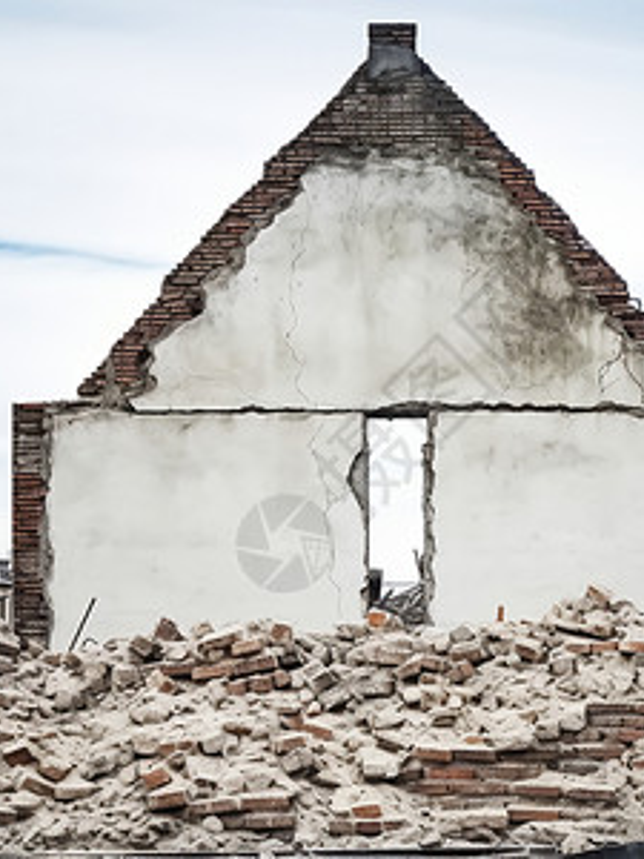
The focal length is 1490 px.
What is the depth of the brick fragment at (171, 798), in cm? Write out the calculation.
Edge pixels: (146, 802), (190, 794)
True span ≈ 24.3 cm
Span in pixels = √((190 − 146)² + (802 − 794)²) = 45 px
Depth = focal length × true span ÷ span in pixels = 1490 × 24.3 ÷ 45 = 804.6 cm
